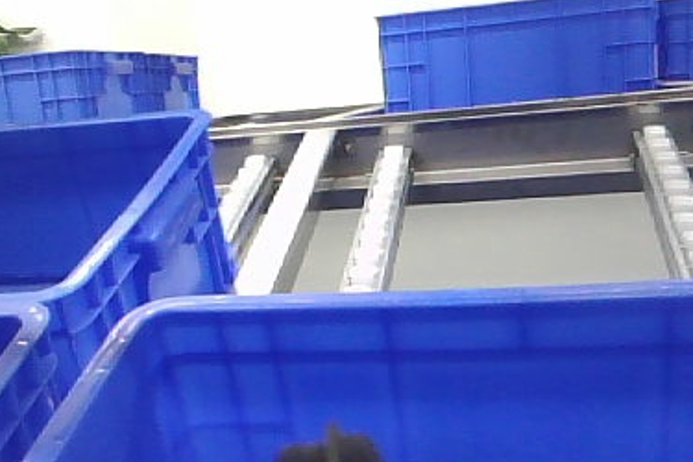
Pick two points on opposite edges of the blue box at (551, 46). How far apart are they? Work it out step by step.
True size ≈ 42.2 cm
Edges: (384, 65), (654, 36)
Apparent size = √((654 − 384)² + (65 − 36)²) = 272 px
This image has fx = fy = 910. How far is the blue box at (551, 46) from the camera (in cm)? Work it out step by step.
Distance = focal length × true size / apparent size = 910 × 42.2 / 272 = 141.2 cm
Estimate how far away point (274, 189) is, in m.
1.147
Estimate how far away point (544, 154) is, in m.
1.127
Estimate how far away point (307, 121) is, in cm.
121.2
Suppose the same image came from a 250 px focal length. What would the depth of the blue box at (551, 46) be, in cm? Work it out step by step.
Distance = focal length × true size / apparent size = 250 × 42.2 / 272 = 38.8 cm
